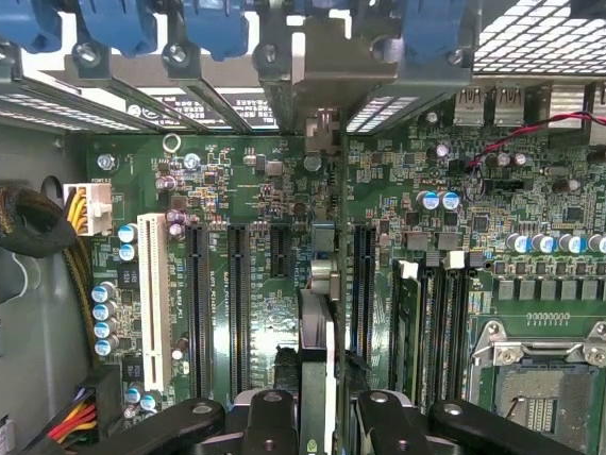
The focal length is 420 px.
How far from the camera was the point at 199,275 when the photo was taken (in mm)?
207

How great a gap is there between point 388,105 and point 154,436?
0.341 feet

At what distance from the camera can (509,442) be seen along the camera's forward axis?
83 mm

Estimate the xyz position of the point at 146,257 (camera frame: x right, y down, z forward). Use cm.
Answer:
(-7.4, 1.4, 19.6)

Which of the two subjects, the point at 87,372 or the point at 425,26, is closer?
the point at 425,26

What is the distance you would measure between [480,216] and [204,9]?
16.8cm

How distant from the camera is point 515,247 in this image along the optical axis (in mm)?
204

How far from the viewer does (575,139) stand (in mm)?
184

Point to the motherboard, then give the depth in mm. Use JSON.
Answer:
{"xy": [257, 177], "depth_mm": 204}

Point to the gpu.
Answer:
(316, 336)

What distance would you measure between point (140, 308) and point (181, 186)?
0.062 meters

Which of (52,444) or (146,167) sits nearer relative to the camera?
(52,444)

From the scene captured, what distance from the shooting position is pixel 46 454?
0.533 feet

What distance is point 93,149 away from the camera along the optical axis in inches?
7.92

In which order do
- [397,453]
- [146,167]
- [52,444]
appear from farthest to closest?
[146,167], [52,444], [397,453]

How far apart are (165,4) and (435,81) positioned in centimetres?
6.0

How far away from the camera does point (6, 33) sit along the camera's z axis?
0.082 metres

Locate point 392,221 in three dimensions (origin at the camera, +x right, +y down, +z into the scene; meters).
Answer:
(0.044, -0.003, 0.206)

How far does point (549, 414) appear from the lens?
0.708ft
